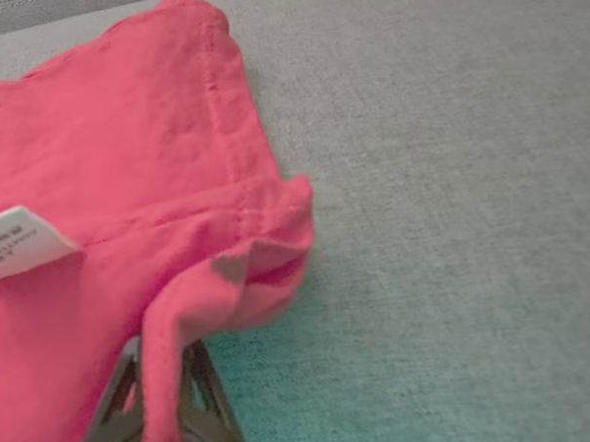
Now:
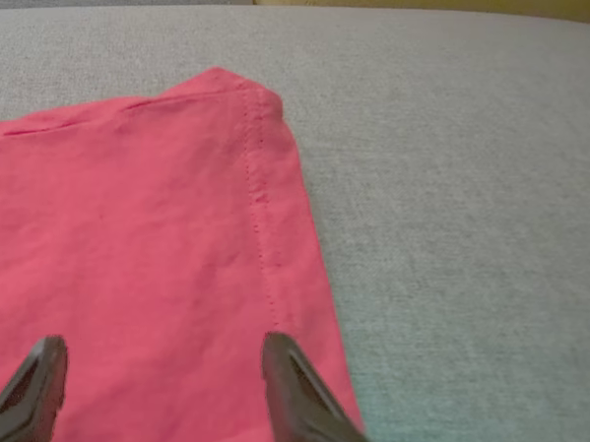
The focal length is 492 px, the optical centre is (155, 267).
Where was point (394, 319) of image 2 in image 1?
[502, 358]
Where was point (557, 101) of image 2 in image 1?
out of view
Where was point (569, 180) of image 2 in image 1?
out of view
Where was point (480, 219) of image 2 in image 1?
out of view
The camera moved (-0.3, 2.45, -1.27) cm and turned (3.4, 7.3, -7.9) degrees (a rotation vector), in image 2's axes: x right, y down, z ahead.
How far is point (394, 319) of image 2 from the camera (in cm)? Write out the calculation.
Same point in image 1: (502, 358)
Lens distortion: small
Corrected for the turn = (502, 358) rotated by (-3.4, -7.3, 7.9) degrees = (404, 421)
Disparity in y = 421 − 319 = 102 px
Pixels from centre = 421 − 267 = 154 px
Depth = (focal length × move down − pixels from centre × move ahead) / disparity = (492 × 2.45 − 154 × (-1.27)) / 102 = (1205.4 − (-195.58)) / 102 = 1400.98 / 102 = 13.7 cm
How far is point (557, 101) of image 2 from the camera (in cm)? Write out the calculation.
Same point in image 1: out of view, so can't triangulate
Depth ≈ 21.8 cm
